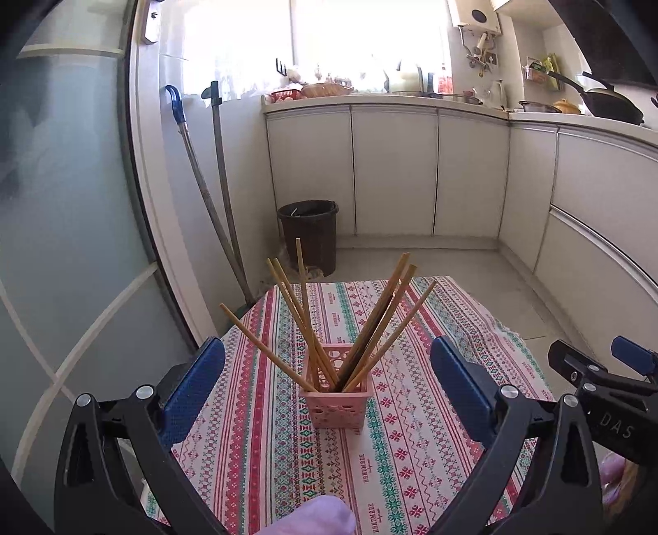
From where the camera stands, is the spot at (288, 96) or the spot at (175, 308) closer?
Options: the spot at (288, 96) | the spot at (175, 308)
the spot at (175, 308)
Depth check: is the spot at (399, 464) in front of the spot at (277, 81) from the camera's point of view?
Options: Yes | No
Yes
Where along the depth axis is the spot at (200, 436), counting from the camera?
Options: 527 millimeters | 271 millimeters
271 millimeters
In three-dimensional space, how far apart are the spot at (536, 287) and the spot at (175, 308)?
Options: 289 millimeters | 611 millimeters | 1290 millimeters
1290 millimeters
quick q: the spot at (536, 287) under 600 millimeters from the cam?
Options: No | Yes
No
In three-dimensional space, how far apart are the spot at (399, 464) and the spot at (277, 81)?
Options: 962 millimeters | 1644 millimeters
1644 millimeters
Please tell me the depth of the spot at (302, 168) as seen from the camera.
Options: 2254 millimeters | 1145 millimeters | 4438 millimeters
1145 millimeters
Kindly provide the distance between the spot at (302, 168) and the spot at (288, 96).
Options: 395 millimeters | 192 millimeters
395 millimeters
